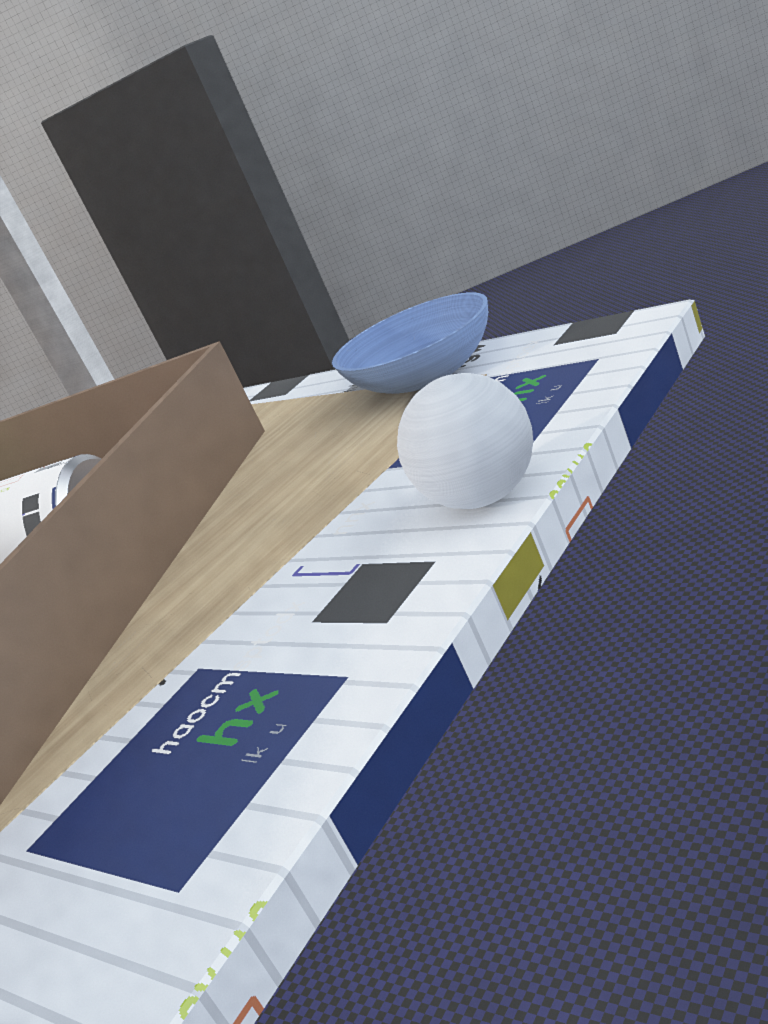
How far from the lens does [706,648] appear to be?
52.38 inches

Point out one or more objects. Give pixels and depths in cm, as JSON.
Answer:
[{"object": "ball", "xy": [465, 441], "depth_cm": 46.8}]

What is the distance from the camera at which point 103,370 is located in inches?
73.23

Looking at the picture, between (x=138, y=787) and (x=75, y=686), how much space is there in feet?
0.36

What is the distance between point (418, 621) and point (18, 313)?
3.24 metres

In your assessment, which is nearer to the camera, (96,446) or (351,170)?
(96,446)

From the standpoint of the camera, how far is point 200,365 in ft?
2.29

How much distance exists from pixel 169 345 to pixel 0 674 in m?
2.62

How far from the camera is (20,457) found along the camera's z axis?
2.676 ft

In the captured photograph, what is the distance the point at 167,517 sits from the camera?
2.024ft

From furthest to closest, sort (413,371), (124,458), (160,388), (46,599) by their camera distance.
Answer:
1. (160,388)
2. (413,371)
3. (124,458)
4. (46,599)

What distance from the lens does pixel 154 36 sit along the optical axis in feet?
9.94

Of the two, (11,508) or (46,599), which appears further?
(11,508)

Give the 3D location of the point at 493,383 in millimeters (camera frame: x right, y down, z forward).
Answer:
(52, -61, 485)

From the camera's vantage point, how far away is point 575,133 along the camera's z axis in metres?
3.19

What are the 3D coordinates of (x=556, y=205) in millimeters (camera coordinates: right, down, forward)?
(557, -989, 3282)

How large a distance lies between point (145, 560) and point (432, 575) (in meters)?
0.20

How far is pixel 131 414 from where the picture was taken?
2.535 feet
